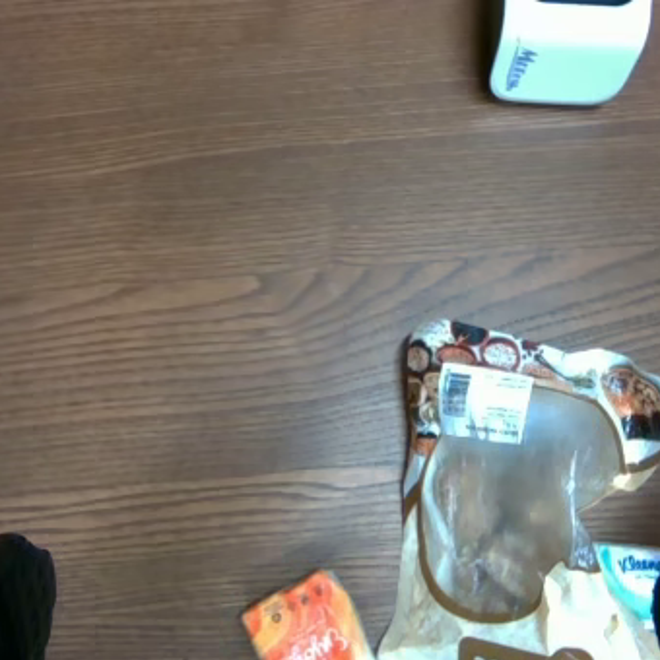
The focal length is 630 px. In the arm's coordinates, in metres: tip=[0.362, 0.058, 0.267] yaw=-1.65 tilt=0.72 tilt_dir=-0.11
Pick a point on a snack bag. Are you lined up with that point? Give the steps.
Snack bag: at (540, 420)
Going straight down, the gripper lands at: (328, 535)
Error right in the image ~ 0.103 m
Error up in the image ~ 0.056 m
Image right, in the arm's axes = (cos(yaw), sin(yaw)) = (cos(-1.65), sin(-1.65)) = (-0.079, -0.997)
Image up, in the arm's axes = (-sin(yaw), cos(yaw)) = (0.997, -0.079)
Move = error right * image right + error up * image up = 0.103 * (-0.079, -0.997) + 0.056 * (0.997, -0.079) = (0.048, -0.107) m
New position = tip + move = (0.362, 0.058) + (0.048, -0.107) = (0.410, -0.049) m
Distance to move = sqrt(0.048**2 + (-0.107)**2) = 0.117 m
Lined up (within 0.02 m)? 0.117 >= 0.02, so no
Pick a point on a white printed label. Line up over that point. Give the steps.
White printed label: at (484, 395)
Going straight down, the gripper lands at: (328, 535)
Error right in the image ~ 0.079 m
Error up in the image ~ 0.071 m
Image right, in the arm's axes = (cos(yaw), sin(yaw)) = (cos(-1.65), sin(-1.65)) = (-0.079, -0.997)
Image up, in the arm's axes = (-sin(yaw), cos(yaw)) = (0.997, -0.079)
Move = error right * image right + error up * image up = 0.079 * (-0.079, -0.997) + 0.071 * (0.997, -0.079) = (0.065, -0.084) m
New position = tip + move = (0.362, 0.058) + (0.065, -0.084) = (0.427, -0.026) m
Distance to move = sqrt(0.065**2 + (-0.084)**2) = 0.106 m
Lined up to begin with (within 0.02 m)? 0.106 >= 0.02, so no
